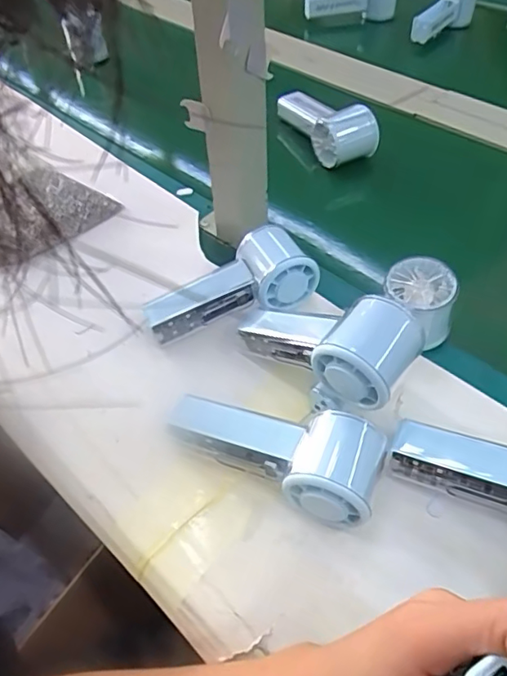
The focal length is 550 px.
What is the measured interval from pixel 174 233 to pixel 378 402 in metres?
0.296

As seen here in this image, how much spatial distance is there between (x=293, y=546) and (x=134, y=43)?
15.60 inches

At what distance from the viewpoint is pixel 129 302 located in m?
0.507

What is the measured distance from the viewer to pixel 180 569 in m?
0.354

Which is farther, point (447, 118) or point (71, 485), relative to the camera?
point (447, 118)

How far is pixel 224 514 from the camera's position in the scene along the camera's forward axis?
0.380 metres

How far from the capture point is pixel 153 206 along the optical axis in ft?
1.918

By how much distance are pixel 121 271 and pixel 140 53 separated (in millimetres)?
193

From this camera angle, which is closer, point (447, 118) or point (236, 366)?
point (236, 366)

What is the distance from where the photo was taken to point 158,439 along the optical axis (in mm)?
414

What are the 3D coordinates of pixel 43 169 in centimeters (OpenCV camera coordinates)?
(-22.0, -17.6, 57.5)

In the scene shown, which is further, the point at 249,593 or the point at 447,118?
the point at 447,118

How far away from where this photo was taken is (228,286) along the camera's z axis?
18.53 inches

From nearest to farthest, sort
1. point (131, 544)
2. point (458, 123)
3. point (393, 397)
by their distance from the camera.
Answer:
point (131, 544)
point (393, 397)
point (458, 123)

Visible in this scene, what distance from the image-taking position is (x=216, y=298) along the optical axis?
0.468 m

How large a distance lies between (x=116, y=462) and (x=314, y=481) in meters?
0.152

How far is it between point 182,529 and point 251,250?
0.245 meters

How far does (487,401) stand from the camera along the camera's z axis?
16.85 inches

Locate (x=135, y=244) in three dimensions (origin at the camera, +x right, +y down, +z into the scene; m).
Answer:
(-0.119, -0.095, 0.559)

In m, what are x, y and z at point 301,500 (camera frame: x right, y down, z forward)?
(0.031, 0.105, 0.357)

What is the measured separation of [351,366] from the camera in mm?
345

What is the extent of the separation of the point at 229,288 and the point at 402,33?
2.143ft

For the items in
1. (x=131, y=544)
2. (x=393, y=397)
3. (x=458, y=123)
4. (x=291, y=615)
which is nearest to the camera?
(x=291, y=615)
